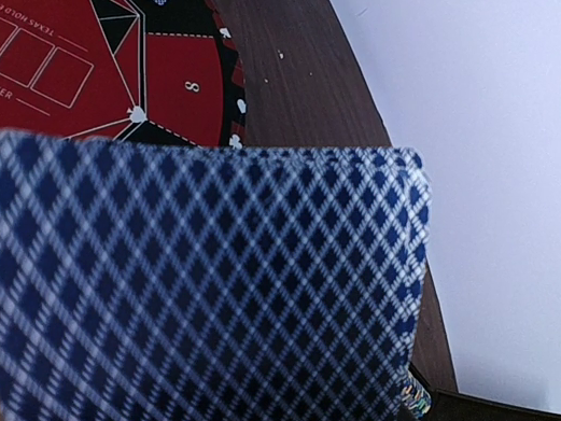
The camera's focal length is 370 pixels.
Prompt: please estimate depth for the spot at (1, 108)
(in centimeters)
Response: 19.4 cm.

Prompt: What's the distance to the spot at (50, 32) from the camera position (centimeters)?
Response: 22.7 cm.

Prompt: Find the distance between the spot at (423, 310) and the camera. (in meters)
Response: 0.468 m.

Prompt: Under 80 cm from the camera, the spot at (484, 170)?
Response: Yep.

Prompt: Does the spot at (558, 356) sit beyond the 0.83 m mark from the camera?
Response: Nope.

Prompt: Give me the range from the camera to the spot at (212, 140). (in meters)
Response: 0.308 m.

